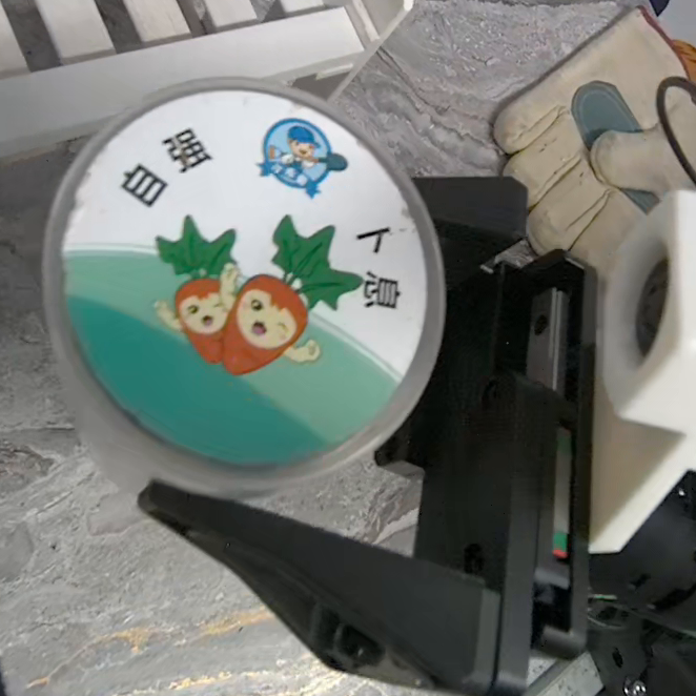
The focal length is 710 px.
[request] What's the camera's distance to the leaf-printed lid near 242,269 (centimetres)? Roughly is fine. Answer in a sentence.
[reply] I'd say 15 cm.
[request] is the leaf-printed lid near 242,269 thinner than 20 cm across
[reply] yes
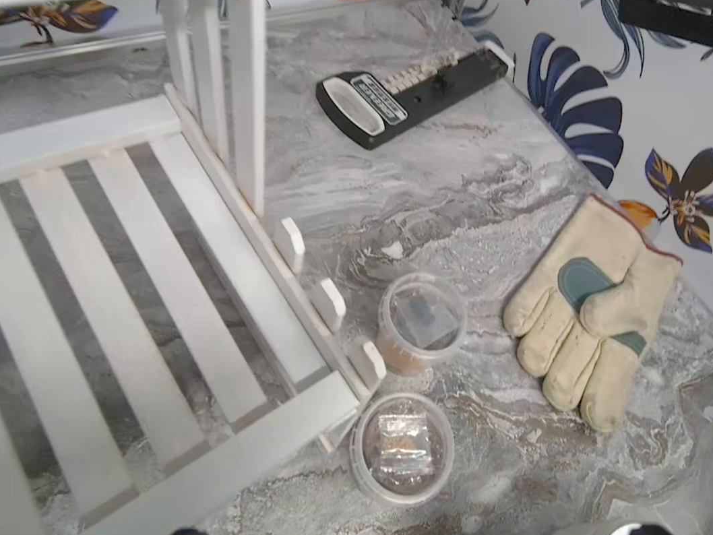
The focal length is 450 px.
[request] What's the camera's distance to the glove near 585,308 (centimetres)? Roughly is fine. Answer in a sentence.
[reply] I'd say 45 cm.
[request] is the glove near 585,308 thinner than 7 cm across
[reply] no
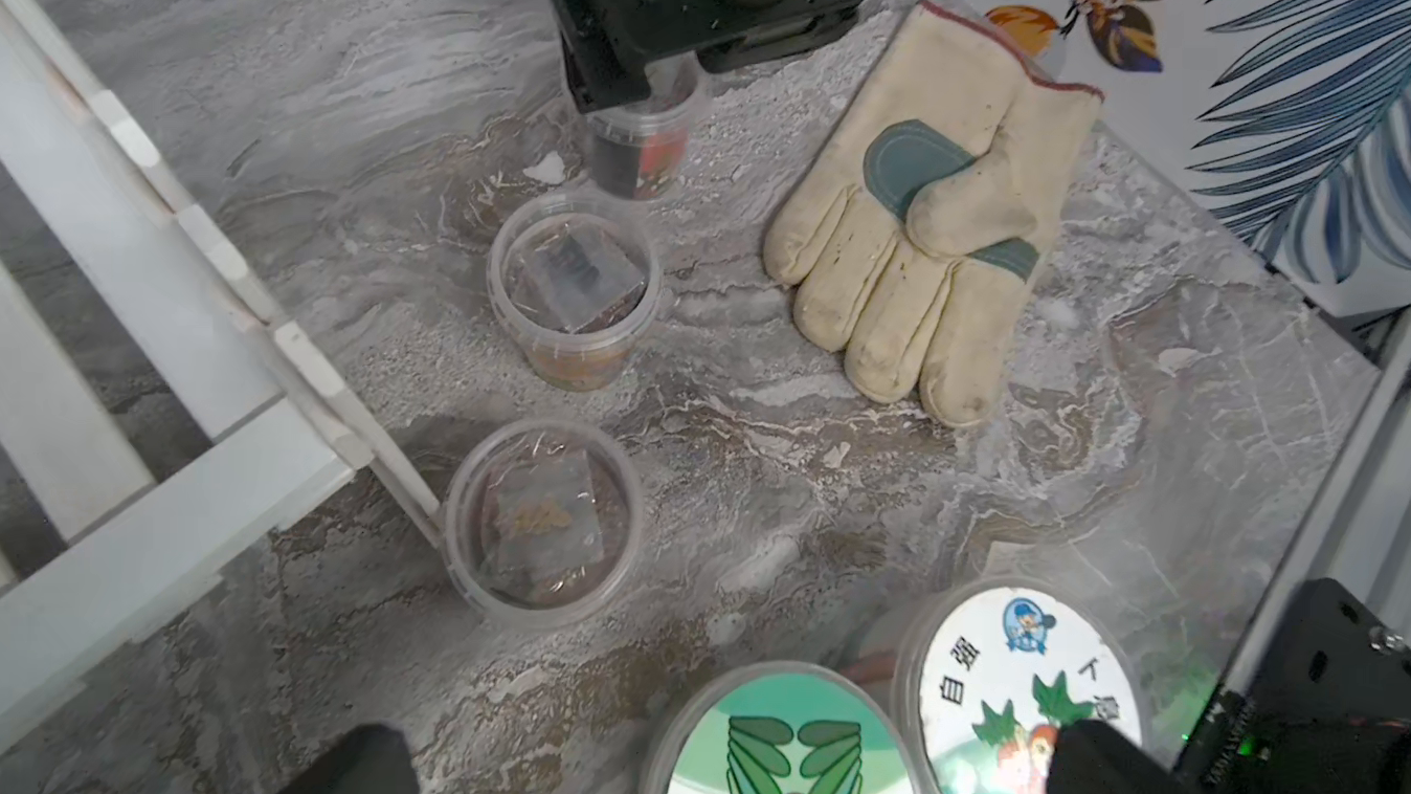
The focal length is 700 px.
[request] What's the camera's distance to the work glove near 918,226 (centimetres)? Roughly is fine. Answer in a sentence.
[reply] I'd say 37 cm.
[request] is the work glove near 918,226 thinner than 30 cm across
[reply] yes
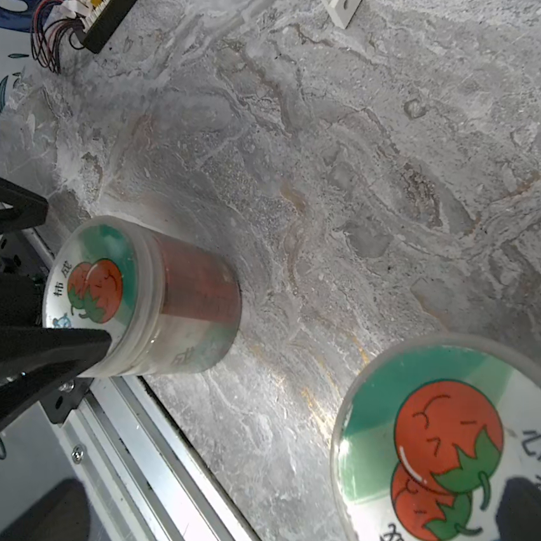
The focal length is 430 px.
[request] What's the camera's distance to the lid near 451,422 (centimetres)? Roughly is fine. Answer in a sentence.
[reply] I'd say 14 cm.
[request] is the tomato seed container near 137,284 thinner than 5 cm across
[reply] no
